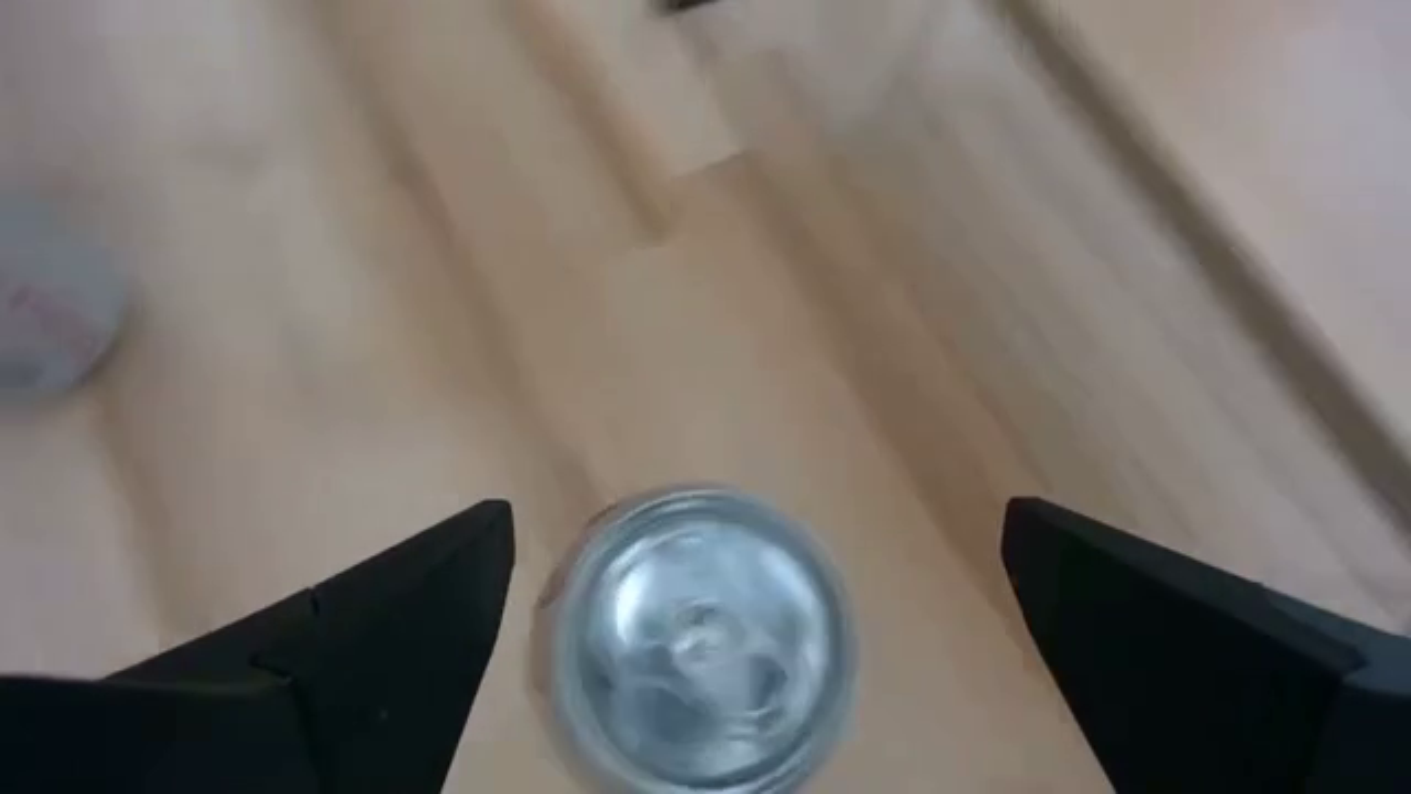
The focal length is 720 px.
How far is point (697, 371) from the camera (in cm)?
28.0
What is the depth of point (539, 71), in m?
0.325
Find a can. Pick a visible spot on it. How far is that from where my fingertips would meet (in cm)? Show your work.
Where the fingertips would meet: pixel (770, 524), depth ~ 10.9 cm
Can: pixel (60, 285), depth ~ 22.4 cm
Forward = object depth - fingertip depth = 22.4 - 10.9 = 11.5 cm
Right of the fingertips ~ -21.3 cm
Down from the fingertips ~ -5.5 cm
Straight-line distance = sqrt(forward**2 + right**2 + down**2) = sqrt(11.5**2 + (-21.3)**2 + (-5.5)**2) = 24.8 cm
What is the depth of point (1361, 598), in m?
0.279
